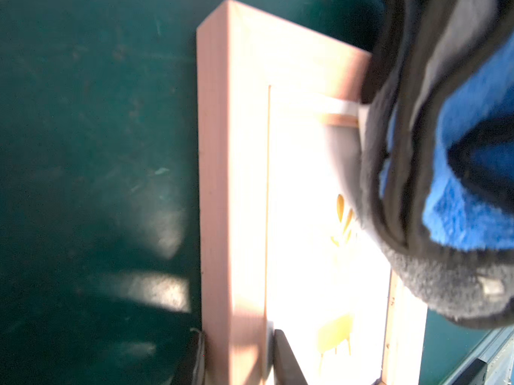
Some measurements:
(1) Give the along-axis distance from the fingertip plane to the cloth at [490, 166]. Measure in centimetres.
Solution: 2.6
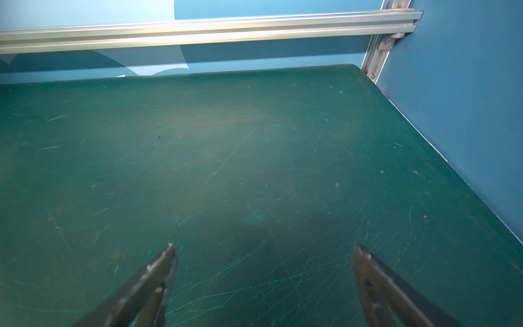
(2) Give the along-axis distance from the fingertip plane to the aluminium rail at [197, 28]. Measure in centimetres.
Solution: 33.9
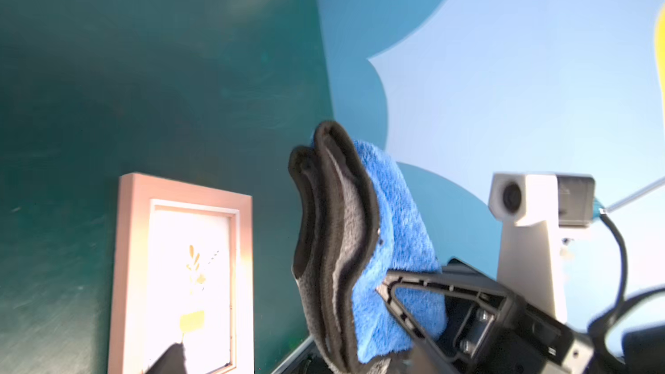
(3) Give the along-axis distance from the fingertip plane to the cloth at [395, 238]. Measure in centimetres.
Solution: 9.0
